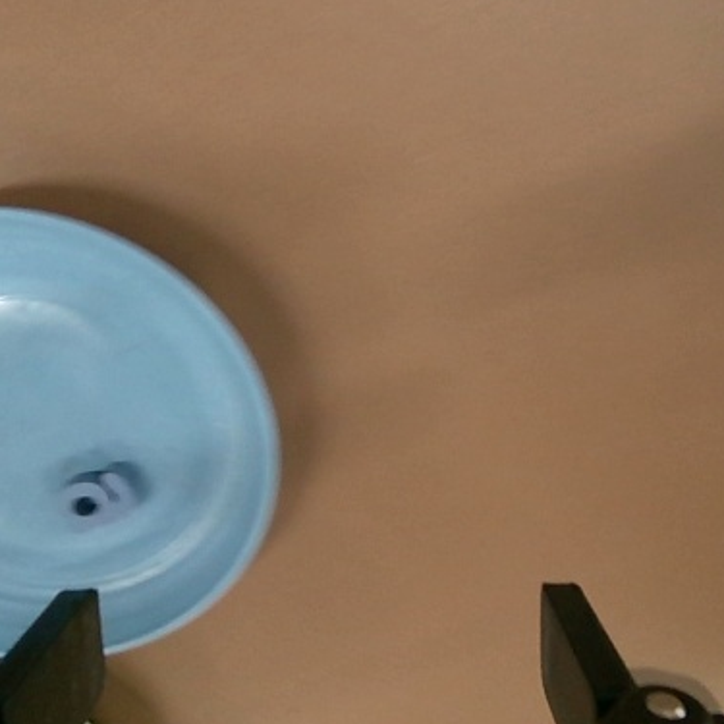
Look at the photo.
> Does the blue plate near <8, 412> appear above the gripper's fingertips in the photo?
Yes.
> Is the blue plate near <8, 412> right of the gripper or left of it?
Left.
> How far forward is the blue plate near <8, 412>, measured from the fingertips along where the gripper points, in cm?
Around 14.4 centimetres.
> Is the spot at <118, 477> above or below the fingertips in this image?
Above.
